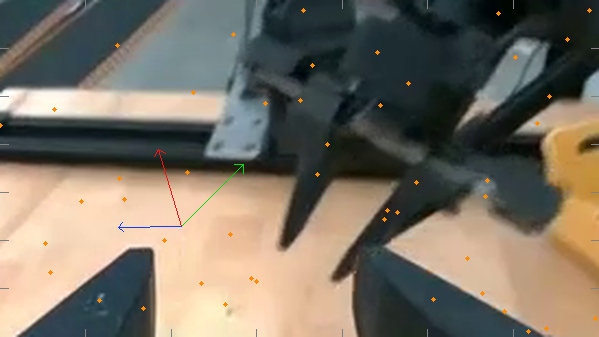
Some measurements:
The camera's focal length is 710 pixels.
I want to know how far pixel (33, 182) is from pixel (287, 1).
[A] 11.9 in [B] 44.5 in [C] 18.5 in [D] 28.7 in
[A] 11.9 in
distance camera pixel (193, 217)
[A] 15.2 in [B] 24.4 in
[B] 24.4 in
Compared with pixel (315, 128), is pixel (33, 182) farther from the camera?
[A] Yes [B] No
[A] Yes
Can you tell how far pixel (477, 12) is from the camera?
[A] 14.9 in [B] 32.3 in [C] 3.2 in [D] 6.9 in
[A] 14.9 in
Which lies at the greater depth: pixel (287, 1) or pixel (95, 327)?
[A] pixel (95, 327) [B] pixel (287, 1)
[B] pixel (287, 1)
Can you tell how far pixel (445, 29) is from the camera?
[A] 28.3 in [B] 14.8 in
[B] 14.8 in
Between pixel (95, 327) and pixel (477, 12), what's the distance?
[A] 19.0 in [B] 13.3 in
[B] 13.3 in
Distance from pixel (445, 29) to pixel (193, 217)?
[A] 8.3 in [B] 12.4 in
[B] 12.4 in
